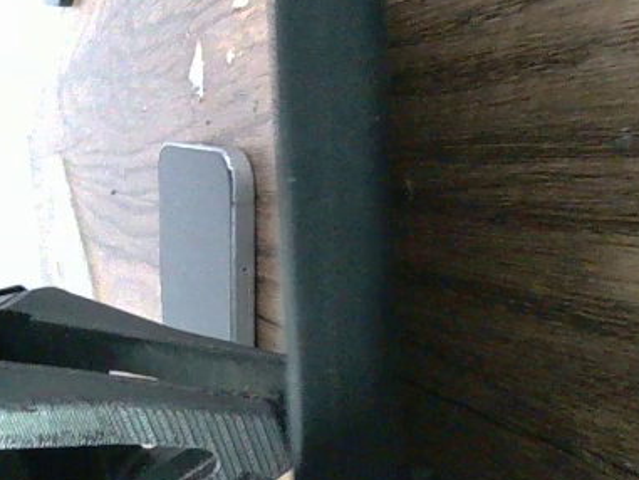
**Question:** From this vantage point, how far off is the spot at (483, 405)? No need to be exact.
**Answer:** That's 0.12 m.

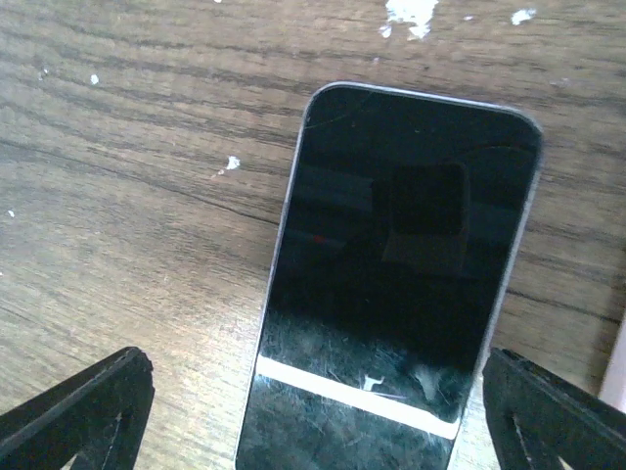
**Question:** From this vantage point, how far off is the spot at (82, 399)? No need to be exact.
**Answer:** That's 0.07 m.

